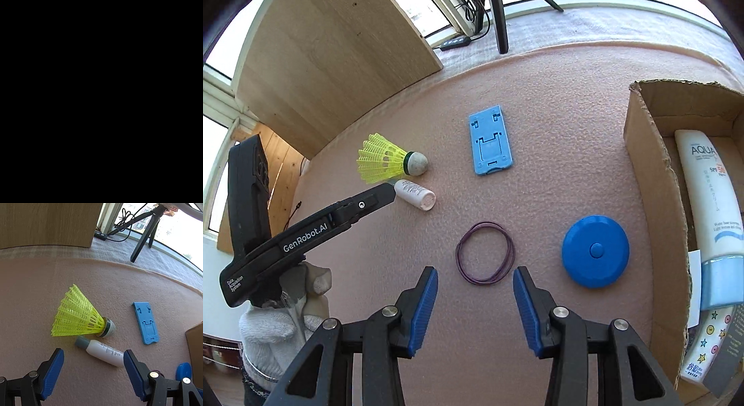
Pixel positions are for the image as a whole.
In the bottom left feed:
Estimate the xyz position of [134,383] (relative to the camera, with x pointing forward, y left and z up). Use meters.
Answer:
(0.079, -0.029, -0.063)

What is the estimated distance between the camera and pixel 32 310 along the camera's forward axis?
0.151 meters

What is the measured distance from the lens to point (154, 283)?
0.274m

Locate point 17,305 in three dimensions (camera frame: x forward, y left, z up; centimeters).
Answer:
(14.6, 12.6, 0.2)

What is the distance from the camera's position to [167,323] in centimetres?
22.2

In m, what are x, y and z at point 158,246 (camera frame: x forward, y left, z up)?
(0.428, -0.245, 0.258)

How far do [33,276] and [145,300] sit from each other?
0.215 meters

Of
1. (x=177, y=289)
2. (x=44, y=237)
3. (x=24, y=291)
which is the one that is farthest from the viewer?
(x=177, y=289)

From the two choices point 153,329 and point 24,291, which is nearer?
point 24,291

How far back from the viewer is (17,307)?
0.473 feet

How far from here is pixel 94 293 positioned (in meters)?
0.198

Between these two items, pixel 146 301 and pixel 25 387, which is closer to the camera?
pixel 25 387

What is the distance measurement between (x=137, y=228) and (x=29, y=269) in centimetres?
41.1

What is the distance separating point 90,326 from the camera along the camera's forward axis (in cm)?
13.1

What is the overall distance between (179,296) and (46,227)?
384 millimetres

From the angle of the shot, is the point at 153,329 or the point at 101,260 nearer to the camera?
the point at 153,329

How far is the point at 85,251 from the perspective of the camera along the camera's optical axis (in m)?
0.259

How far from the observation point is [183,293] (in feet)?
1.038

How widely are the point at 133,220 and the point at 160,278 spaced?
188 mm

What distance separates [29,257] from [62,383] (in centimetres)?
23.7

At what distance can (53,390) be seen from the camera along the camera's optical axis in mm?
107

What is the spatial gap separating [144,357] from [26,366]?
0.172 metres

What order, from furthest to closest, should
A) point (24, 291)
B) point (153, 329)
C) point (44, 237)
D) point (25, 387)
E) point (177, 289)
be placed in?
point (177, 289)
point (44, 237)
point (153, 329)
point (24, 291)
point (25, 387)
